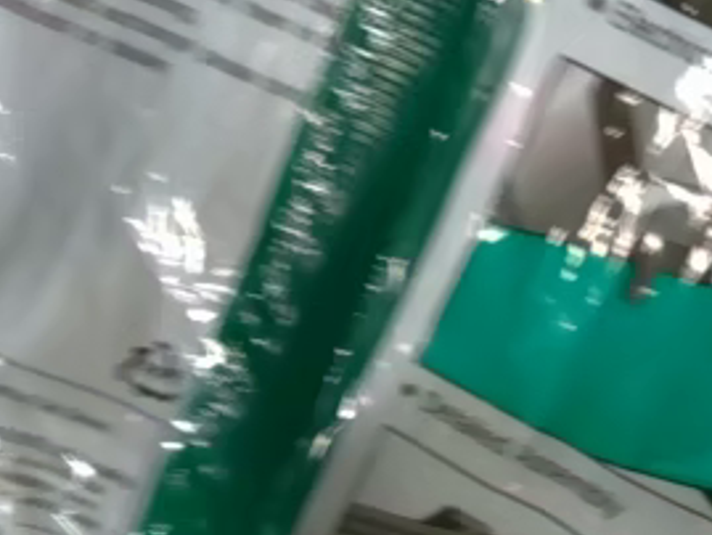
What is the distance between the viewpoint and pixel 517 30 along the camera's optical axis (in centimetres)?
9.2

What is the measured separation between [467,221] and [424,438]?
0.087 ft

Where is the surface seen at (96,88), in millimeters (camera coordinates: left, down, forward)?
(30, -21, 106)

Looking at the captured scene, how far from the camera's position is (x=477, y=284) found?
97 millimetres

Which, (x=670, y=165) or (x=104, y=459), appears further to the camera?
(x=104, y=459)

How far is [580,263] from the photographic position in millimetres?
93

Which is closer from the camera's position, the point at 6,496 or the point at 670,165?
the point at 670,165

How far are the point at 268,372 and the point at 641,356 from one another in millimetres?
45

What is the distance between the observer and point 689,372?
3.55 inches

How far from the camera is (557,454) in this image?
0.10 metres

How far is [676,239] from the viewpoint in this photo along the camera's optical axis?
0.09 m

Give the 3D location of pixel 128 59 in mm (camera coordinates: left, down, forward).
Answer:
(26, -24, 105)

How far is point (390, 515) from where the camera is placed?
0.345 ft

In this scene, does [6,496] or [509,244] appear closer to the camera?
[509,244]

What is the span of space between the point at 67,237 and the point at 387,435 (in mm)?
47

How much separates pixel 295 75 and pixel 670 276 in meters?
0.05

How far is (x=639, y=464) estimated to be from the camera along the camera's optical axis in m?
0.09
